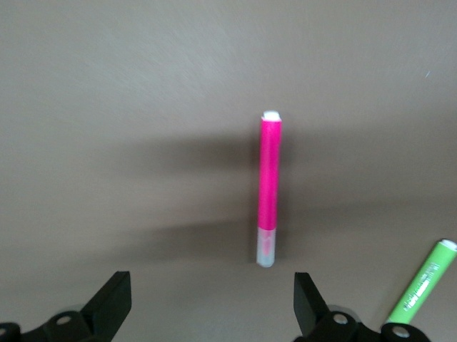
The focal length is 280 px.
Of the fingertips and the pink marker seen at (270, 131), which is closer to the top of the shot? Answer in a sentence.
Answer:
The pink marker seen at (270, 131) is closer to the top edge than the fingertips.
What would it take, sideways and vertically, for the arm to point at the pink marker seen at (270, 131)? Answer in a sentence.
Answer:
You'd go 0.041 m to the right and 0.090 m up.
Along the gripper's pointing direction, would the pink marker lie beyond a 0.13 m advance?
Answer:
no
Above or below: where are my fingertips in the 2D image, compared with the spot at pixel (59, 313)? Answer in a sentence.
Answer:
The fingertips appear above the spot at pixel (59, 313) in the 2D image.
